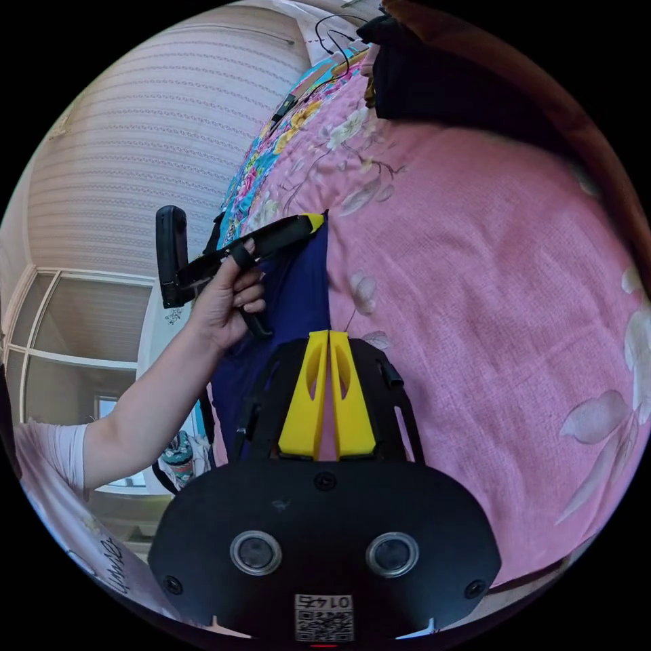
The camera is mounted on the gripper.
Query: depth of the point at [419, 223]
Roughly is fine. Write numbers in words.
Result: twelve centimetres
Query: How far into the scene is the point at [360, 472], counting from the camera? Roughly is fine. Write numbers in words.
Result: five centimetres
Query: nearer the camera? the point at [462, 351] or the point at [220, 241]
Result: the point at [462, 351]
Query: Which is closest to the camera between the point at [410, 195] and the point at [225, 187]?
Result: the point at [410, 195]
Query: Estimate the camera's range to the point at [357, 474]. Roughly is fine. Write numbers in words.
Result: four centimetres
